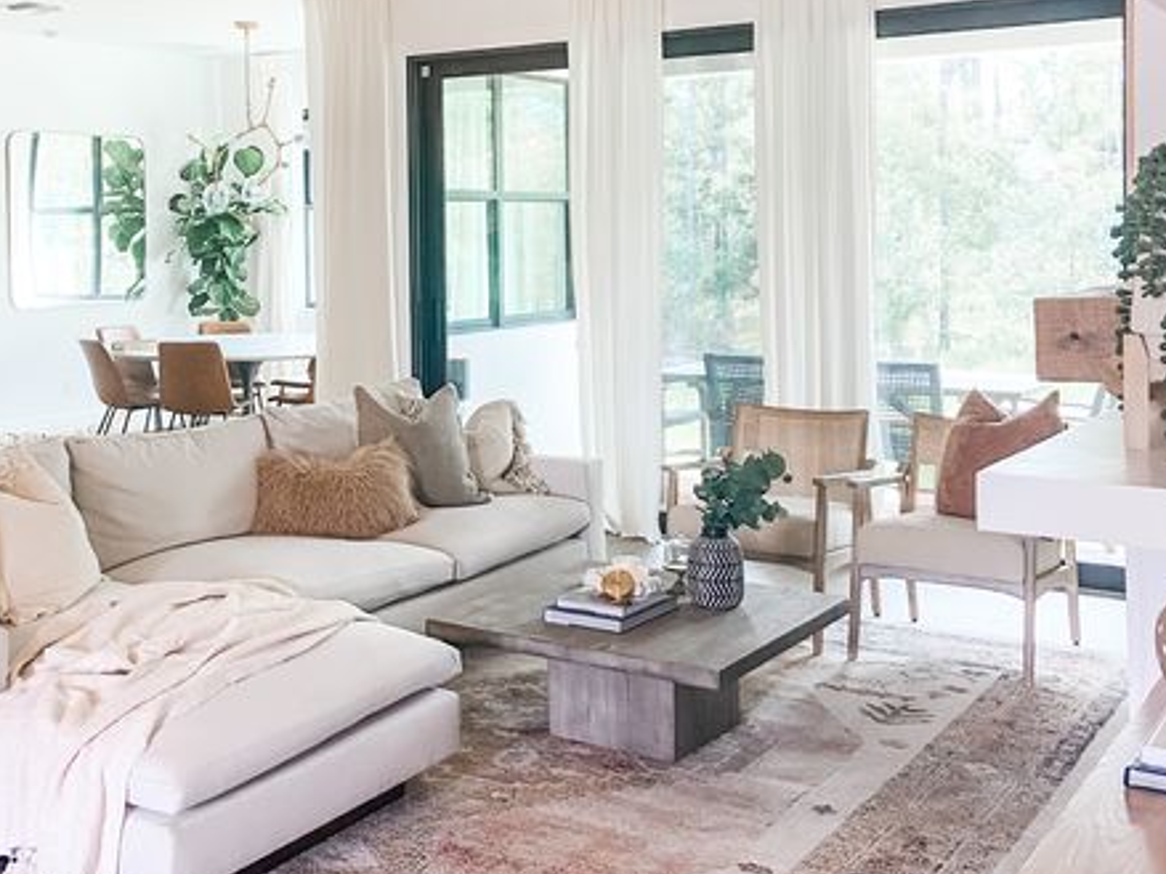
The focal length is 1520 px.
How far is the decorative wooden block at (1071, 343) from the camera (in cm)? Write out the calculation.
Edges: (1113, 292), (1113, 395)
Real span ≈ 17.0 cm
Apparent span = 395 − 292 = 103 px
Distance from the camera = focal length × real span ÷ apparent span = 1520 × 17.0 ÷ 103 = 250.9 cm
